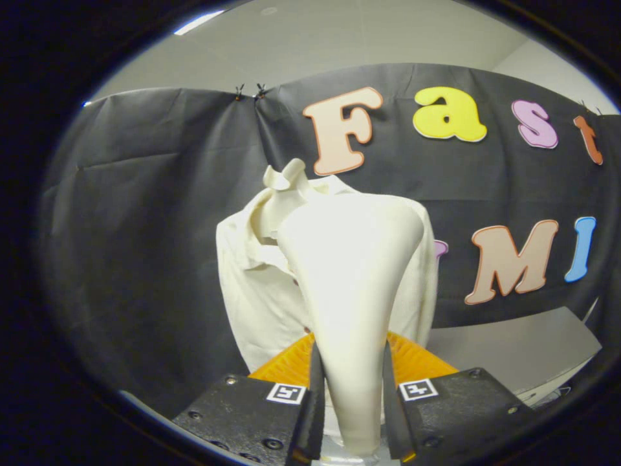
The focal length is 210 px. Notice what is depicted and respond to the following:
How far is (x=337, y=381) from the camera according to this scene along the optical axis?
0.088m

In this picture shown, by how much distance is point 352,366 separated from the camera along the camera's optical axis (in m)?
0.088

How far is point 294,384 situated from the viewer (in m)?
0.071

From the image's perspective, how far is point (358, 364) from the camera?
0.287ft

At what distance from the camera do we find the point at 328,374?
0.093 meters

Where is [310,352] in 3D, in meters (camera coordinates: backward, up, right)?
(-0.102, -0.078, -0.004)

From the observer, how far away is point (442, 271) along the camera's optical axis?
0.547m

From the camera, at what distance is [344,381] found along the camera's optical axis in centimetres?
8.6

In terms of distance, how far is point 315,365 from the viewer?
3.51 inches

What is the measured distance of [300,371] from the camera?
0.082m
